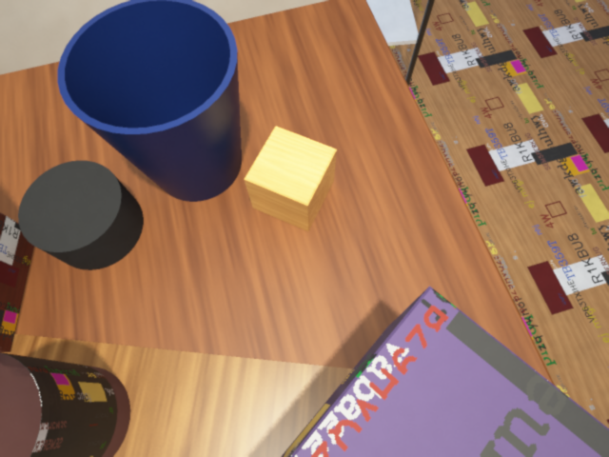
Prompt: What's the range from the camera to the cylinder at x=81, y=215?
1: 21.0 centimeters
2: 30.8 centimeters
3: 9.7 centimeters
4: 14.3 centimeters
Response: 1

Prompt: What's the range from the camera to the block at x=291, y=177?
1: 20.9 centimeters
2: 10.0 centimeters
3: 44.0 centimeters
4: 4.7 centimeters
Response: 1

Prompt: What's the range from the camera to the cup at x=157, y=86?
1: 11.9 centimeters
2: 6.2 centimeters
3: 22.9 centimeters
4: 3.2 centimeters
Response: 3

Prompt: What's the range from the camera to point x=423, y=388?
1: 5.6 centimeters
2: 12.2 centimeters
3: 26.4 centimeters
Response: 2

Prompt: What's the range from the camera to point x=370, y=433?
1: 7.8 centimeters
2: 11.7 centimeters
3: 5.2 centimeters
Response: 2

Prompt: What's the range from the camera to point x=85, y=102?
1: 18.6 centimeters
2: 12.6 centimeters
3: 5.8 centimeters
4: 8.6 centimeters
Response: 1

Prompt: Of point x=371, y=253 and point x=89, y=422, which has the smaller depth?
1: point x=371, y=253
2: point x=89, y=422
Response: 2

